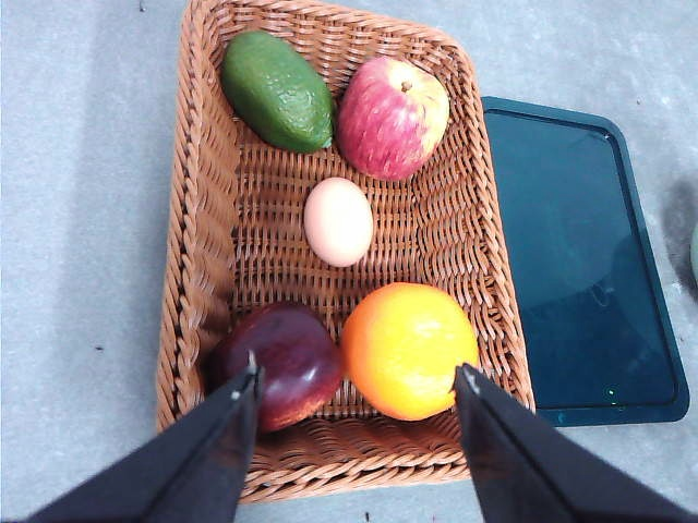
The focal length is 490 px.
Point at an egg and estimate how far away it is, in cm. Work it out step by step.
Pixel: (338, 217)
Edge pixels: (338, 178), (338, 266)
Span in the image = 266 − 178 = 88 px
Physical span ≈ 5.6 cm
Distance = focal length × physical span ÷ span in the image = 490 × 5.6 ÷ 88 = 31.2 cm
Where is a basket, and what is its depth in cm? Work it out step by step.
Pixel: (241, 256)
Edge pixels: (170, 215), (495, 196)
Span in the image = √((495 − 170)² + (215 − 196)²) = 326 px
Physical span ≈ 19.9 cm
Distance = focal length × physical span ÷ span in the image = 490 × 19.9 ÷ 326 = 29.9 cm
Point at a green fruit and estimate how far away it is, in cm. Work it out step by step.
Pixel: (275, 89)
Edge pixels: (248, 125), (309, 64)
Span in the image = √((309 − 248)² + (125 − 64)²) = 86 px
Physical span ≈ 5.5 cm
Distance = focal length × physical span ÷ span in the image = 490 × 5.5 ÷ 86 = 31.3 cm
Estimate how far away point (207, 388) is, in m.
0.253
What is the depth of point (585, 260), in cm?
40.9
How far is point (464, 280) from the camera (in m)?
0.320
